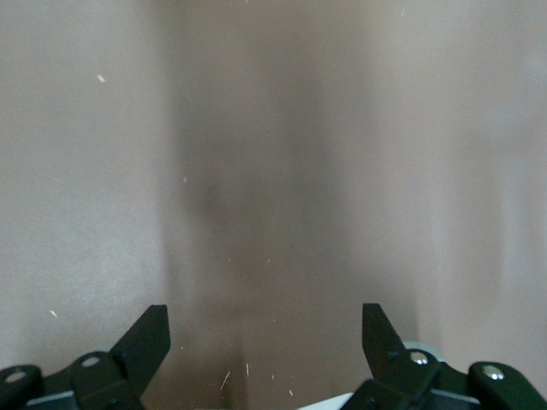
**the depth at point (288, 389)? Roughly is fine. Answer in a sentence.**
In camera coordinates, point (288, 389) has a depth of 31 centimeters.

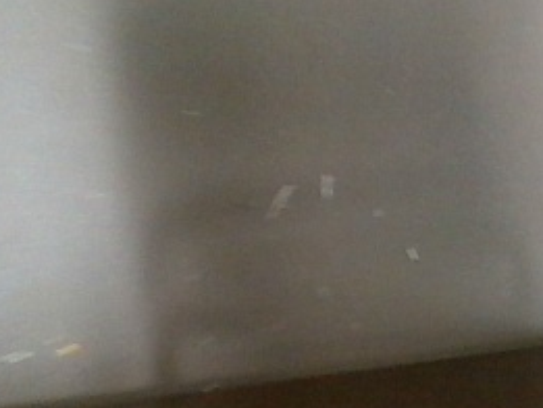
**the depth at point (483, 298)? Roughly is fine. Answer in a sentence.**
In camera coordinates, point (483, 298) has a depth of 37 centimeters.

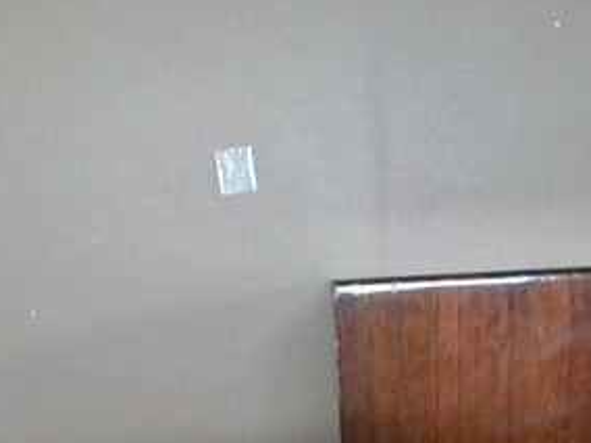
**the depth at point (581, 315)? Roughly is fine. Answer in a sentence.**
In camera coordinates, point (581, 315) has a depth of 32 centimeters.

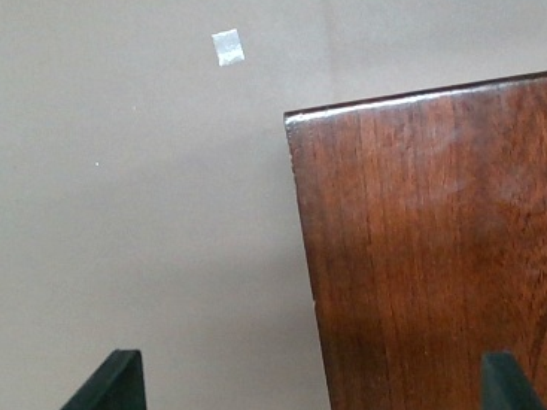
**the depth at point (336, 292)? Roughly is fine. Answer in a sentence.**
In camera coordinates, point (336, 292) has a depth of 34 centimeters.

